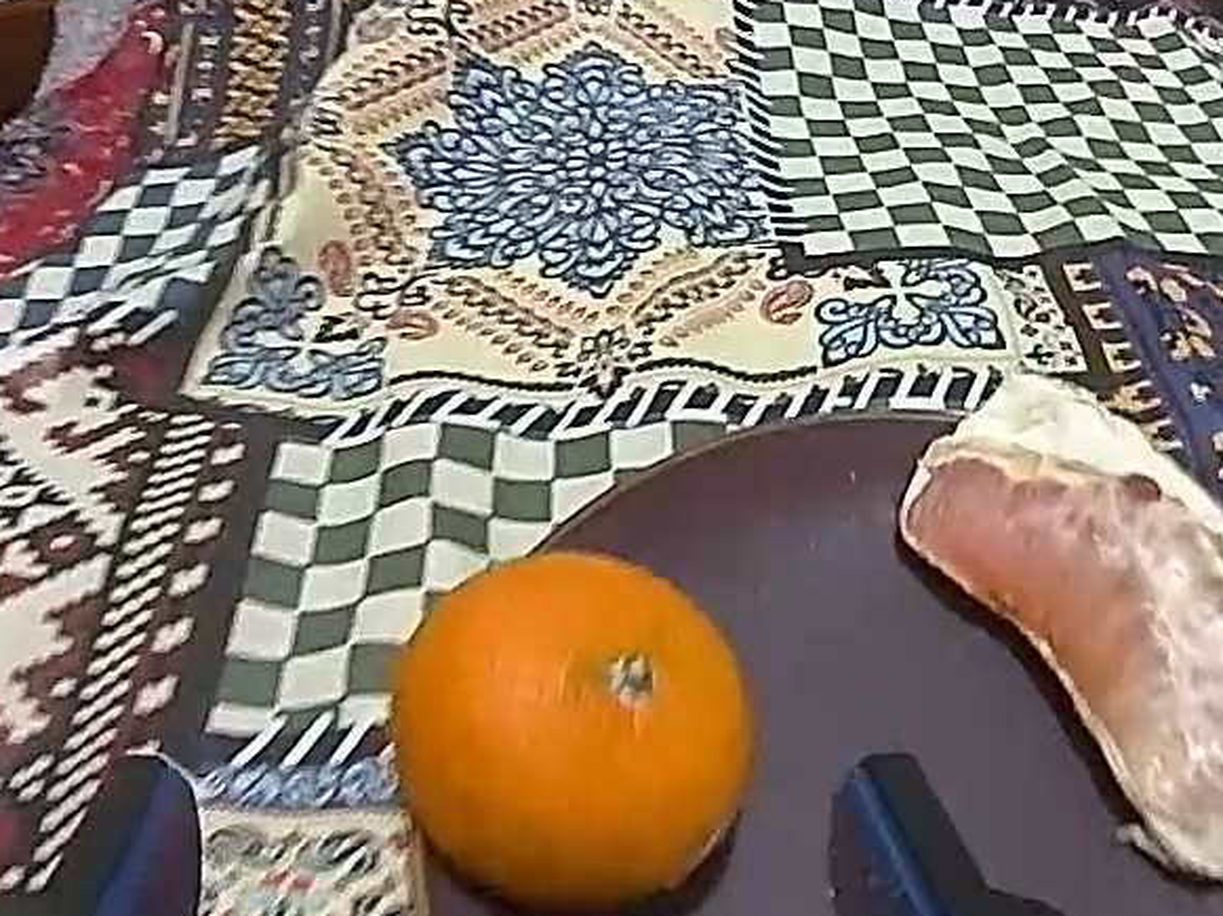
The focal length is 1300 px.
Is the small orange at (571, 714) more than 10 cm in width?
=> No.
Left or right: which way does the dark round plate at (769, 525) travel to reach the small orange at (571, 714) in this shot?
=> Left.
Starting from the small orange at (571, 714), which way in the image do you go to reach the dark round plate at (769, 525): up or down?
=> Up.
